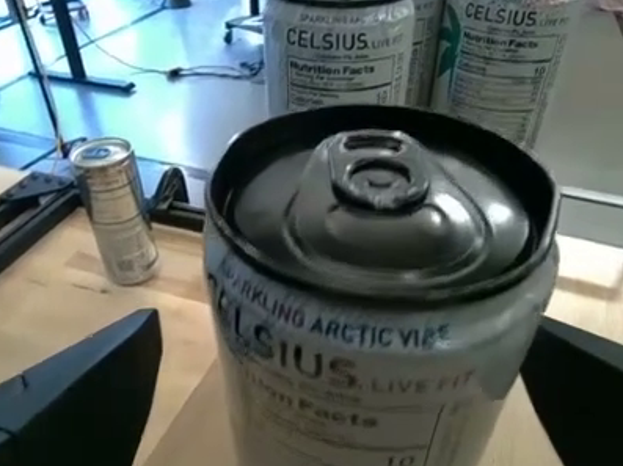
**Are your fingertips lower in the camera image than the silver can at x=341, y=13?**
yes

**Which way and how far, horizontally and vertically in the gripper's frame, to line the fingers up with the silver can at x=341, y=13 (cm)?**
right: 0.2cm and up: 6.8cm

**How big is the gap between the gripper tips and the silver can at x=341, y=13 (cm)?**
11.1cm

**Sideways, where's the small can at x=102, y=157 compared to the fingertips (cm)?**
left: 18.2cm

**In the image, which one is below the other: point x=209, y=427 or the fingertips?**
point x=209, y=427

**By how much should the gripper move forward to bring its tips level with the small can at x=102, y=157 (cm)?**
33.4cm

